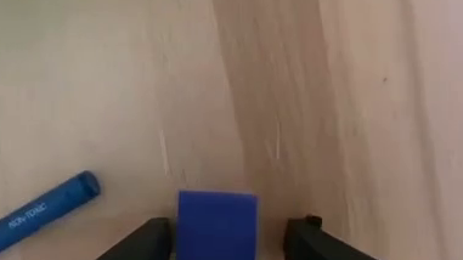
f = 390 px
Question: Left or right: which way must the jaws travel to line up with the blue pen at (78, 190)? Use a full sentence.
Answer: To grasp the blue pen at (78, 190), the jaws have to slide left.

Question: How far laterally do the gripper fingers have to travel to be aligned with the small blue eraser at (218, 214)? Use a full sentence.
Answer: The left/right displacement of the small blue eraser at (218, 214) relative to the tool tip is 0.005m to the left.

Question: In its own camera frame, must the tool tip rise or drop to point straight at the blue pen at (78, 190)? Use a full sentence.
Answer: To point right at the blue pen at (78, 190), the image-frame shift for the gripper is up.

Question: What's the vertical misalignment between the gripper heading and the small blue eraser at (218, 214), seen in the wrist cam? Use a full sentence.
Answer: In the end effector frame, the vertical misalignment between the approach axis and the small blue eraser at (218, 214) is 0.009m up.

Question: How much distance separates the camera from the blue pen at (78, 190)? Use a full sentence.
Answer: The camera's distance to the blue pen at (78, 190) comes out to 0.104m.

